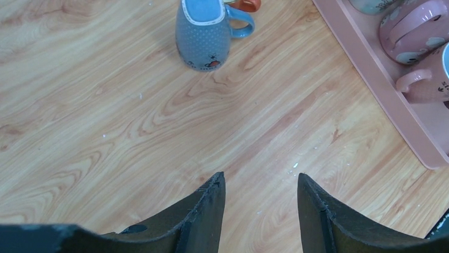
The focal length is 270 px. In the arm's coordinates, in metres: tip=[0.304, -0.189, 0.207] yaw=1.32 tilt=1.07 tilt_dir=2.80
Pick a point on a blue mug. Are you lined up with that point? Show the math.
Blue mug: pixel (205, 32)
Spot straight below the gripper: (234, 185)
Offset right in the picture ≈ -0.042 m
Offset up in the picture ≈ 0.155 m
Picture right, in the arm's axes = (cos(yaw), sin(yaw)) = (cos(1.32), sin(1.32)) = (0.248, 0.969)
Picture up, in the arm's axes = (-sin(yaw), cos(yaw)) = (-0.969, 0.248)
Move = offset right × picture right + offset up × picture up = -0.042 × (0.248, 0.969) + 0.155 × (-0.969, 0.248) = (-0.161, -0.002) m
New position = tip + move = (0.304, -0.189) + (-0.161, -0.002) = (0.143, -0.191) m
Distance to move = √((-0.161)² + (-0.002)²) = 0.161 m
Lined up (within 0.02 m)? 0.161 ≥ 0.02, so no
